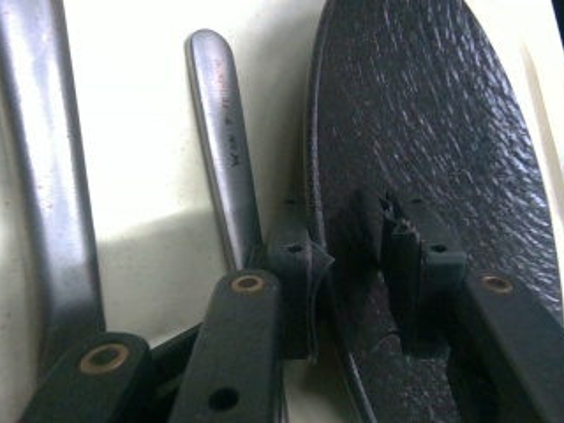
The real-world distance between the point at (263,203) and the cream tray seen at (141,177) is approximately 0.030 m.
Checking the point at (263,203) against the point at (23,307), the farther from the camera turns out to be the point at (263,203).
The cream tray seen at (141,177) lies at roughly 0.089 m from the camera.
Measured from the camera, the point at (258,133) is 0.113 m away.
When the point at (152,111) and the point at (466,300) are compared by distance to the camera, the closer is the point at (466,300).
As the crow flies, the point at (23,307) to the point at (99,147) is 0.034 m.
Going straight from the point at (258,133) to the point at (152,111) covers 0.031 m.
